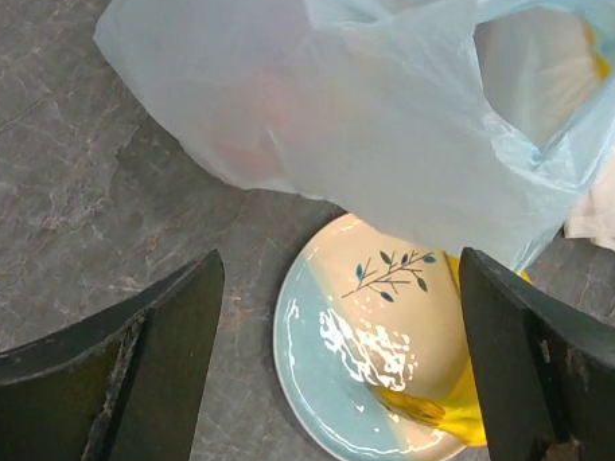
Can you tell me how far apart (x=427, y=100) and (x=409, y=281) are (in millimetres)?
258

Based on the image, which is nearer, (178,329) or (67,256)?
(178,329)

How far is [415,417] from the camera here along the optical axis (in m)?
0.372

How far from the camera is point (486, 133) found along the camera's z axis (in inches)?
7.62

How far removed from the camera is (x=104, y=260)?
0.383m

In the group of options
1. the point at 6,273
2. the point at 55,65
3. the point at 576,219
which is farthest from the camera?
the point at 576,219

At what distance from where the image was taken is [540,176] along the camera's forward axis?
0.644 feet

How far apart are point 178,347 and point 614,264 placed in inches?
20.89

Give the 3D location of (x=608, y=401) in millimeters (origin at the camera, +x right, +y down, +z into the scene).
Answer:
(38, 21, 64)

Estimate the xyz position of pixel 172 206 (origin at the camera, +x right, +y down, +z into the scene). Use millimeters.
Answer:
(-100, -19, 402)

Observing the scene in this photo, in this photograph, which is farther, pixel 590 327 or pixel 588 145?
pixel 588 145

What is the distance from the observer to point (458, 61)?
186 mm

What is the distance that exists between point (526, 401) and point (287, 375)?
1.031 feet

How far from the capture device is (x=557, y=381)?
80 mm

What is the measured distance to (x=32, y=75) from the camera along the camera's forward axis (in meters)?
0.389

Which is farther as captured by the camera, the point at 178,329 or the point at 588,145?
the point at 588,145

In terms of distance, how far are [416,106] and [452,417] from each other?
0.842 ft

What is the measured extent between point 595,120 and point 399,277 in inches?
10.08

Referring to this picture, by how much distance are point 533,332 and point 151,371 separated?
0.224ft

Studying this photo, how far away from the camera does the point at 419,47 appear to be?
0.192 m

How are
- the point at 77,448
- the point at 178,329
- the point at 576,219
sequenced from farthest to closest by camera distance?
the point at 576,219, the point at 178,329, the point at 77,448

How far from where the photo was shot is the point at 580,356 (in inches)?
2.89

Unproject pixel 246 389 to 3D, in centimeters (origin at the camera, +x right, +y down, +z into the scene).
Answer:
(-4.3, 11.5, 39.6)
